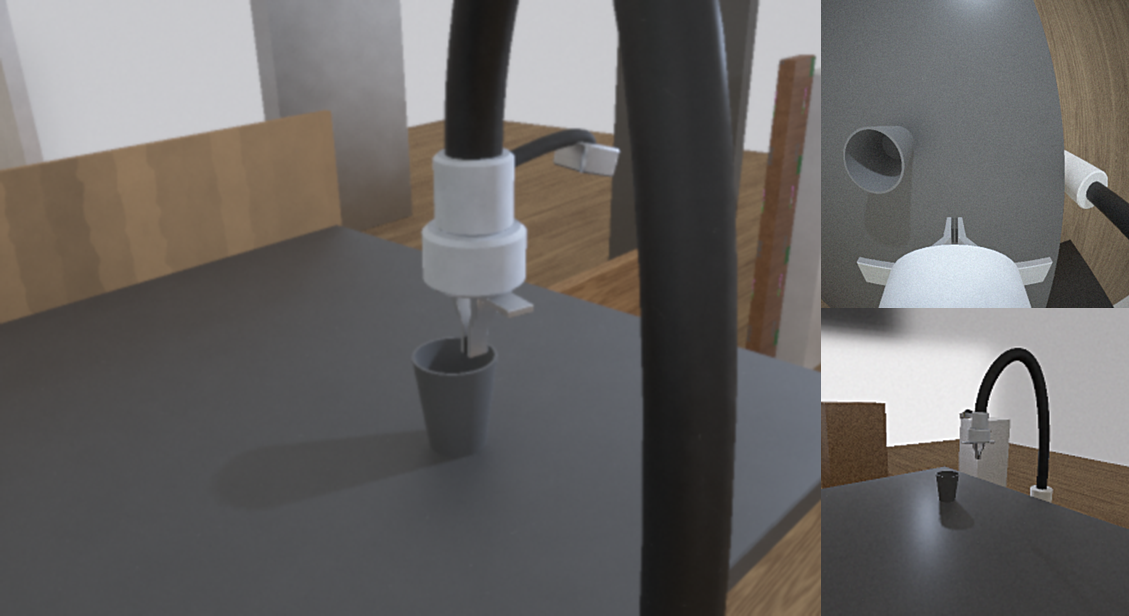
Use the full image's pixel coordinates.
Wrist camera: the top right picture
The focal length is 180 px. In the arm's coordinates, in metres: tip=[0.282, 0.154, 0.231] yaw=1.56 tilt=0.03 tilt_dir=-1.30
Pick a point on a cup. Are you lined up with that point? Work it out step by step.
Cup: pixel (877, 156)
Spot straight below the gripper: (957, 167)
Error right in the picture: about -0.128 m
Error up in the picture: about 0.025 m
Picture right, in the arm's axes = (cos(yaw), sin(yaw)) = (cos(1.56), sin(1.56)) = (0.011, 1.000)
Picture up, in the arm's axes = (-sin(yaw), cos(yaw)) = (-1.000, 0.011)
Move = error right * picture right + error up * picture up = -0.128 * (0.011, 1.000) + 0.025 * (-1.000, 0.011) = (-0.026, -0.128) m
New position = tip + move = (0.282, 0.154) + (-0.026, -0.128) = (0.256, 0.026) m
Length of the move = sqrt((-0.026)^2 + (-0.128)^2) = 0.131 m
Lined up (within 0.02 m)? 0.131 >= 0.02, so no
